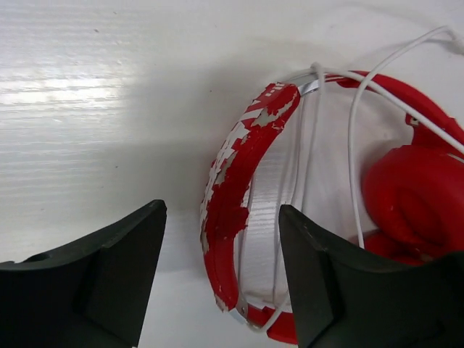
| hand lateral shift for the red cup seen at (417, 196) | 12 centimeters to the right |
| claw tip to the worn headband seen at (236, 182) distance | 2 centimeters |
